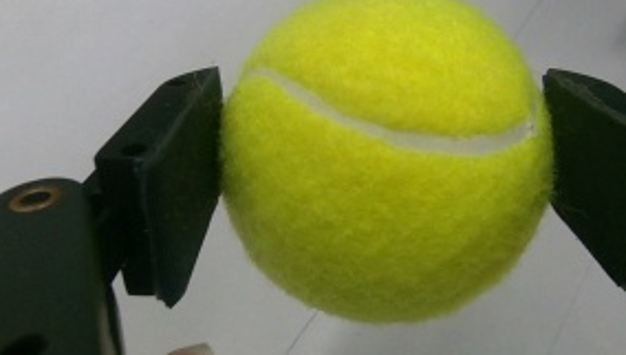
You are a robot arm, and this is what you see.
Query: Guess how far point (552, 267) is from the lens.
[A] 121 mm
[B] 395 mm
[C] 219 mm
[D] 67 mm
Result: [C]
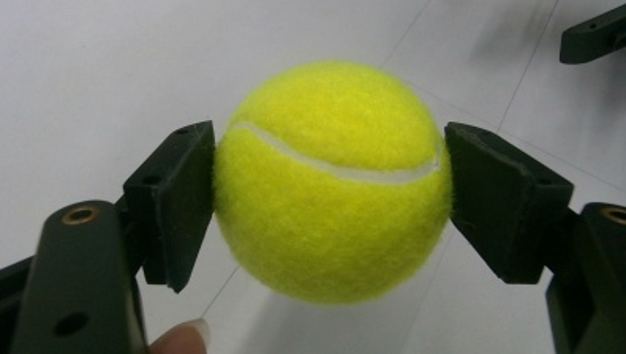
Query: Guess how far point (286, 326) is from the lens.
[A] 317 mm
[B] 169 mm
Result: [B]
